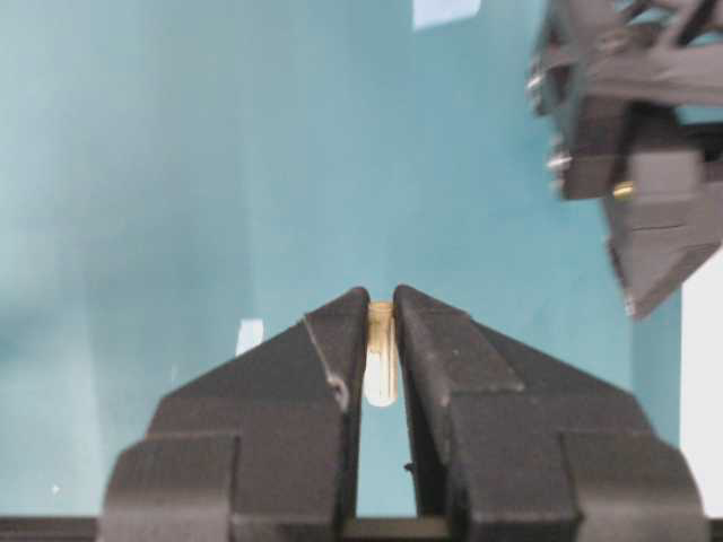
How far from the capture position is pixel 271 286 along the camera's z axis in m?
0.286

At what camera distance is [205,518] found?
0.069m

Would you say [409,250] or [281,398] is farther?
[409,250]

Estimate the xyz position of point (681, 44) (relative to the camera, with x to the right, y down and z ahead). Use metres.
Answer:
(0.077, -0.056, 0.174)

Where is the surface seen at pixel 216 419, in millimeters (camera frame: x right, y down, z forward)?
(-16, 16, 86)

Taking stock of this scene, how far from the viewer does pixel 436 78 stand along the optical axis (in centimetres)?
27.9

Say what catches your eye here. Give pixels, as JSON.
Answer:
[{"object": "rod", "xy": [381, 356]}]

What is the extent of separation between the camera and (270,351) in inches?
4.38

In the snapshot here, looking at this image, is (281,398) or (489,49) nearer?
(281,398)

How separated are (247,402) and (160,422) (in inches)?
0.42

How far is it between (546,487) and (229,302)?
22.1cm

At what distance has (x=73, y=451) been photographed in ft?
0.960

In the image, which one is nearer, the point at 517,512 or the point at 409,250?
the point at 517,512

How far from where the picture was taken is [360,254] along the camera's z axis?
285 millimetres

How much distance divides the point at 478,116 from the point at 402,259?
2.42 inches

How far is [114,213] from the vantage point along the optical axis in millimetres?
284

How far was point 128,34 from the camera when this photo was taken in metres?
0.278

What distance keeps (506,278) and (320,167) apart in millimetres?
84
